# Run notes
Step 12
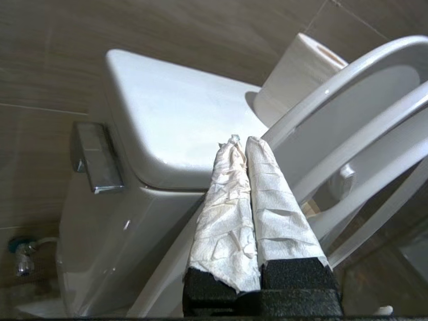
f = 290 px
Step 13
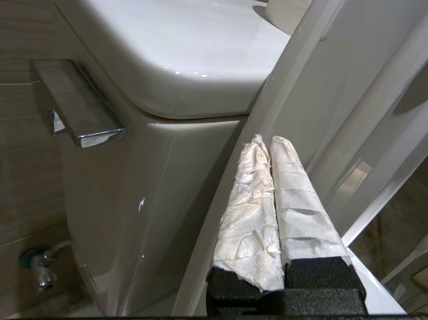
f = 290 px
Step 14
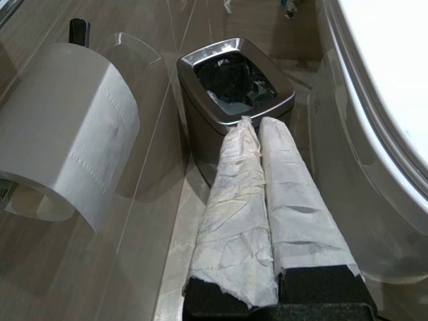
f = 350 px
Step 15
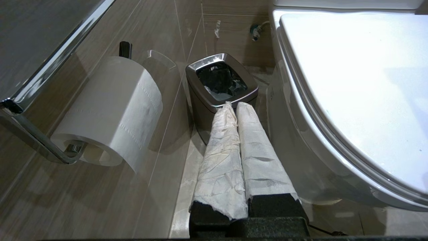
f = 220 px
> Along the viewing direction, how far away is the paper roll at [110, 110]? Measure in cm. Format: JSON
{"answer_cm": 19.8}
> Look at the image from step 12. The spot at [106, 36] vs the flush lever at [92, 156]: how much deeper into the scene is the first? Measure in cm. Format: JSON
{"answer_cm": 13.9}
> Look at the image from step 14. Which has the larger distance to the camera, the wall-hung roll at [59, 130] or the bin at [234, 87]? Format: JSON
{"answer": "bin"}
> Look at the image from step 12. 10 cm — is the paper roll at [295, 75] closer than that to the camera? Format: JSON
{"answer": false}
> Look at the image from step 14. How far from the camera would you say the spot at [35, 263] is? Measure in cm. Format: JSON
{"answer_cm": 31.3}
